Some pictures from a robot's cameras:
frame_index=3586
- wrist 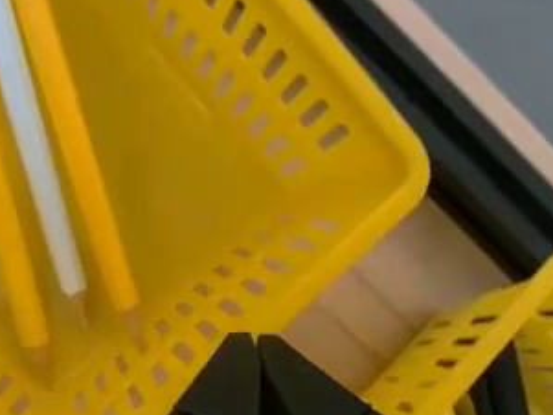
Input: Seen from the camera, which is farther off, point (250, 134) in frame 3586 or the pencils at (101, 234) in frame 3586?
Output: Point (250, 134) in frame 3586 is farther.
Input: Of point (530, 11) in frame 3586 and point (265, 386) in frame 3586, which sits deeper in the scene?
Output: Point (530, 11) in frame 3586 is the more distant one.
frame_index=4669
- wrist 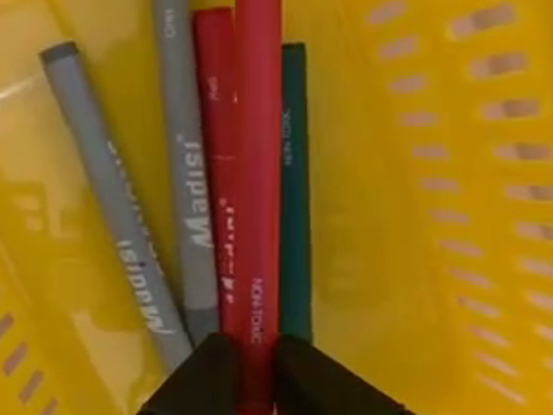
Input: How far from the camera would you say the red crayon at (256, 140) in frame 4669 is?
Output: Roughly 3.8 in.
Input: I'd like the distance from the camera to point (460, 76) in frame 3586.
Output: 7.6 in from the camera.
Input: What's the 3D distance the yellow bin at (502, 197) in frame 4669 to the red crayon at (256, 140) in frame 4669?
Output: ~1.8 in
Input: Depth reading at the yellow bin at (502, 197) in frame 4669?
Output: Roughly 4.4 in from the viewpoint.
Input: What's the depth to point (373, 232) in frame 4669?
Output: 5.4 in or so.
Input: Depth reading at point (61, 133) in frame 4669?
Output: About 4.8 in.
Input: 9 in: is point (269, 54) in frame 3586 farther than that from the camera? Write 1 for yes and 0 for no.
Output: 0
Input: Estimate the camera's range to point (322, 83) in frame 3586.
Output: The camera is 5.2 in from point (322, 83) in frame 3586.
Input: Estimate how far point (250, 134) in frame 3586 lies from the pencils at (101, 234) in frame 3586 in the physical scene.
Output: Just about 1.9 in.
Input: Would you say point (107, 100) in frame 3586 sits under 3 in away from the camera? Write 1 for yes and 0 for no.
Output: 0
